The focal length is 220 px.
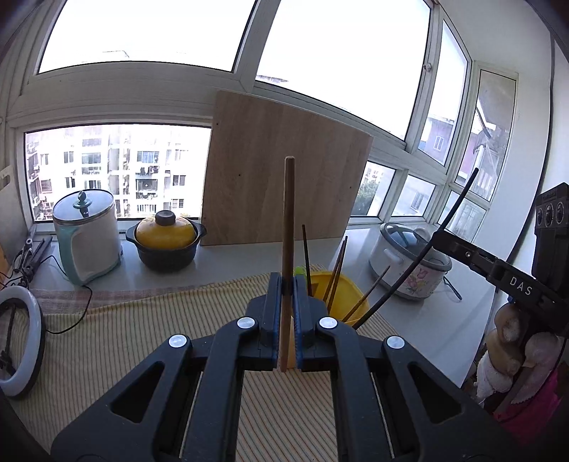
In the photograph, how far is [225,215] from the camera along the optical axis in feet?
1.91

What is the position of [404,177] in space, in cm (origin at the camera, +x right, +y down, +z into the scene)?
(63.4, -24.7, 102.0)

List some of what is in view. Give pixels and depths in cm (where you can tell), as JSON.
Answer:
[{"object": "ring light", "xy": [18, 340]}, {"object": "leaning wooden board", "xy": [276, 177], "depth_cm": 60.6}, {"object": "yellow lid", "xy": [167, 237], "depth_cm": 42.6}, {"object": "brown wooden chopstick", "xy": [288, 220]}, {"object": "striped cloth", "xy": [125, 337], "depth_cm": 26.7}, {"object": "pale kettle", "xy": [87, 237]}]

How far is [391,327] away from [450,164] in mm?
1488

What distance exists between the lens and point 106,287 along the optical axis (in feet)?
1.11

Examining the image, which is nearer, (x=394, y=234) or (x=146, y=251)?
(x=146, y=251)

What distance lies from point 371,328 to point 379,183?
2.623ft

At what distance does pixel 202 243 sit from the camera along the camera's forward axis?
58.1 cm

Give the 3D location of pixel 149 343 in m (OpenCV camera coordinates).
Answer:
(-0.232, 0.203, 0.281)

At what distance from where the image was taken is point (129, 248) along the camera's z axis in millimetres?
470

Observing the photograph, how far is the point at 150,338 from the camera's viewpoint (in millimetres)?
291

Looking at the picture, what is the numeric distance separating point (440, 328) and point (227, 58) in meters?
0.96

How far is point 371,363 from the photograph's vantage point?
6.3 cm

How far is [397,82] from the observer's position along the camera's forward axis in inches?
30.19

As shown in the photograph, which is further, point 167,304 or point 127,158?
point 127,158

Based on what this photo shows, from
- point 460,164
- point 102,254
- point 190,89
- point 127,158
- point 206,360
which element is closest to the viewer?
point 206,360

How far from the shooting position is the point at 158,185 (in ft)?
1.79

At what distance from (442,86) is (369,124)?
0.80 m
